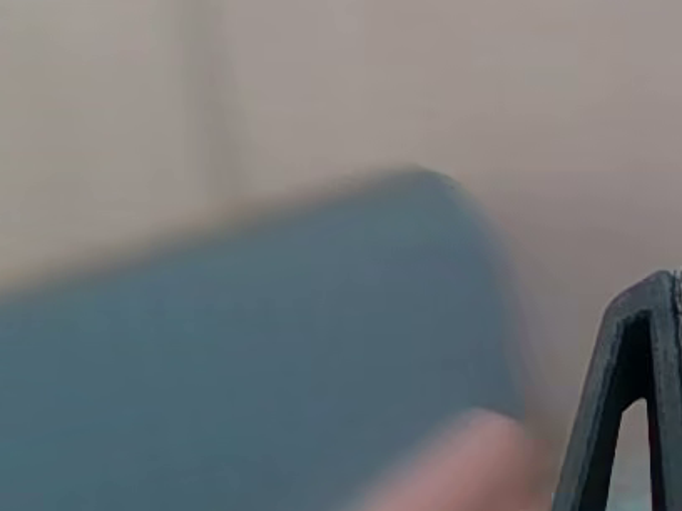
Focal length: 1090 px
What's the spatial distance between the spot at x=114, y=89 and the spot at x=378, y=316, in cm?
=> 57.3
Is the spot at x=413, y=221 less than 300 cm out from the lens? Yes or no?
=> Yes
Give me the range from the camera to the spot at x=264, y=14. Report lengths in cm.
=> 136.0
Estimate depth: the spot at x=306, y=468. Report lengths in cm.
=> 95.3
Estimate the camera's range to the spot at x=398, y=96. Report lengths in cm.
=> 130.6
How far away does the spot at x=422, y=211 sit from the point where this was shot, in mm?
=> 1174
